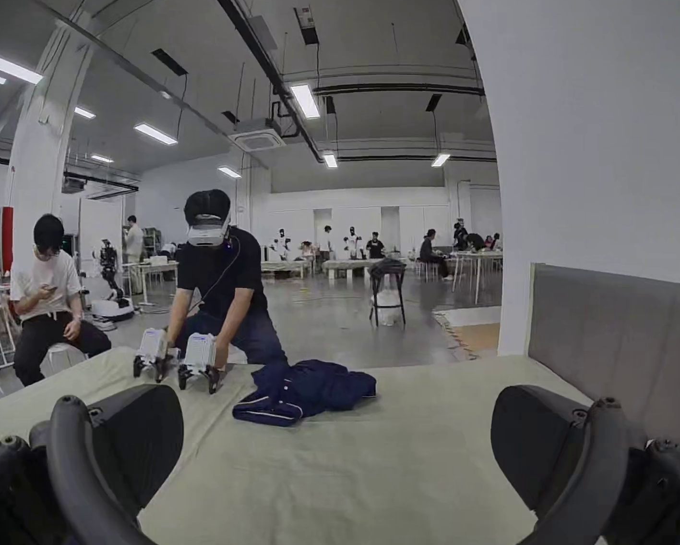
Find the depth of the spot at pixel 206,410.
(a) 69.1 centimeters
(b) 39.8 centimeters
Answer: (a)
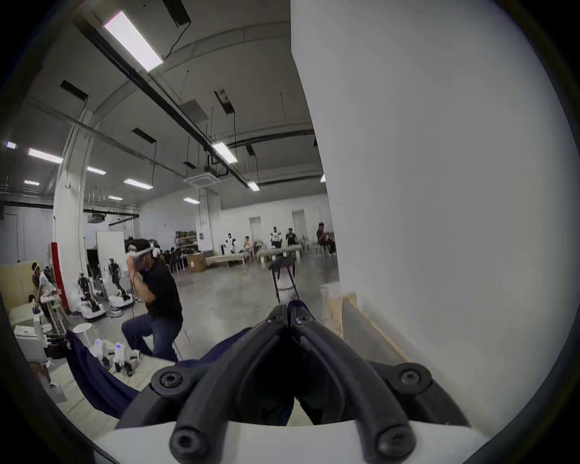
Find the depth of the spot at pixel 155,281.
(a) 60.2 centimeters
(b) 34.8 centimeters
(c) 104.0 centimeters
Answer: (c)
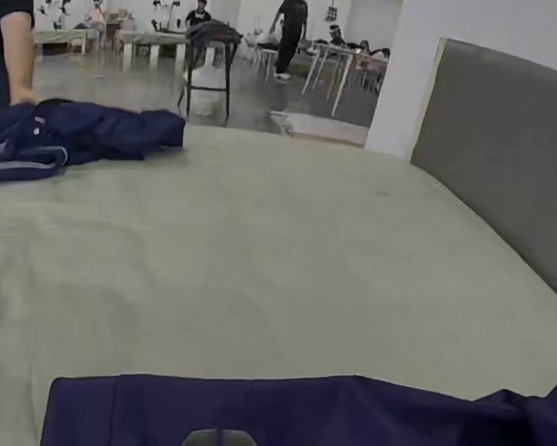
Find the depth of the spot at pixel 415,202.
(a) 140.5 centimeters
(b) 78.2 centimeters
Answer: (b)
